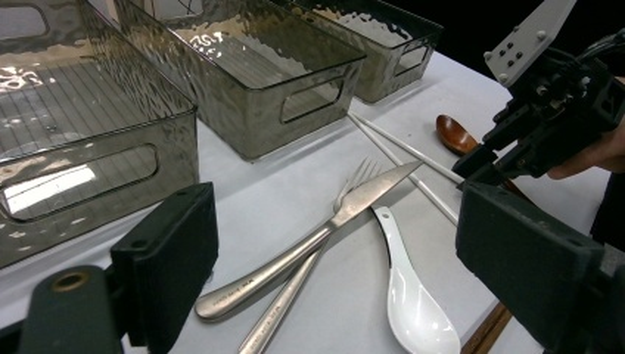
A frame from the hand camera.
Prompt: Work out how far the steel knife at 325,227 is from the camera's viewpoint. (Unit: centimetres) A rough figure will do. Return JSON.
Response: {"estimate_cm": 25}

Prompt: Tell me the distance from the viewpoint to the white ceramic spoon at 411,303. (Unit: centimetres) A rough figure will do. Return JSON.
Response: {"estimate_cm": 22}

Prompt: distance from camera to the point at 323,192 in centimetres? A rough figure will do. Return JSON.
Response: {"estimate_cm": 29}

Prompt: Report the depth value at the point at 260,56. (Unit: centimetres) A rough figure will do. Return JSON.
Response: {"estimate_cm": 44}

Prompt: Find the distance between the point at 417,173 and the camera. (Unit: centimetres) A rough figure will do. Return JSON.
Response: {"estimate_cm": 33}

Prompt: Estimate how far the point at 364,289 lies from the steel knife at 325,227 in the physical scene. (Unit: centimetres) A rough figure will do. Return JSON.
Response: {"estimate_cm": 5}

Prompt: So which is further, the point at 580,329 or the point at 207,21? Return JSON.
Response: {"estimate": "point at 207,21"}

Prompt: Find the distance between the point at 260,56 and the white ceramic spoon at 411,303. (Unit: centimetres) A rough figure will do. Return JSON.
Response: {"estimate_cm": 37}

